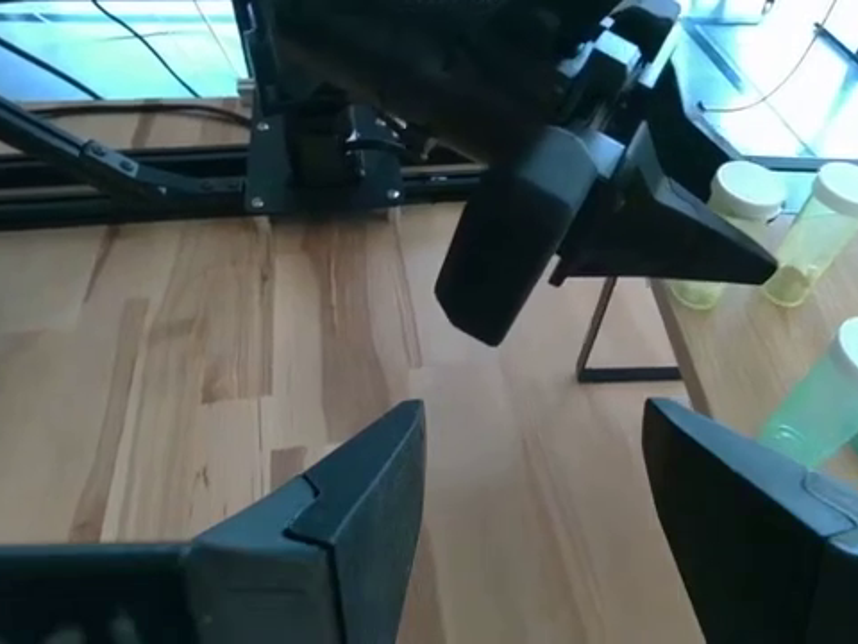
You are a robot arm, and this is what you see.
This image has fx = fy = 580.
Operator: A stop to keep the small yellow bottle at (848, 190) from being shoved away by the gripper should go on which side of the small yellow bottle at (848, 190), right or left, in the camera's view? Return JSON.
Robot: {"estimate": "right"}
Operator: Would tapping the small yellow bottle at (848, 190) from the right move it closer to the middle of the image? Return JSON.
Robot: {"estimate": "yes"}
